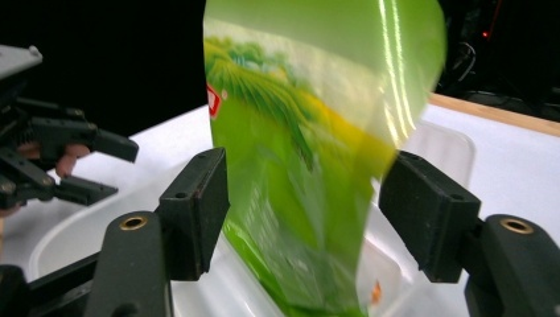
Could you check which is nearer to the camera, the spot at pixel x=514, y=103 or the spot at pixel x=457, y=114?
The spot at pixel x=457, y=114.
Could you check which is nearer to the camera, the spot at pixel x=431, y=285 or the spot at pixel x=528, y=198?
The spot at pixel x=431, y=285.
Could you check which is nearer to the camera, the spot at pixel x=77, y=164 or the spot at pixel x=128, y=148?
The spot at pixel x=128, y=148.
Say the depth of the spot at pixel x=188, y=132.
Approx. 42 cm.
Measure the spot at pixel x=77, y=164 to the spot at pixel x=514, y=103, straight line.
Approx. 194 cm.
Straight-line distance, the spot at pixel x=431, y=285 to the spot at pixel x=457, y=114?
Approx. 25 cm.
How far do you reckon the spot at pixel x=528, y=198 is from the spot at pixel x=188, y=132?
Approx. 40 cm.
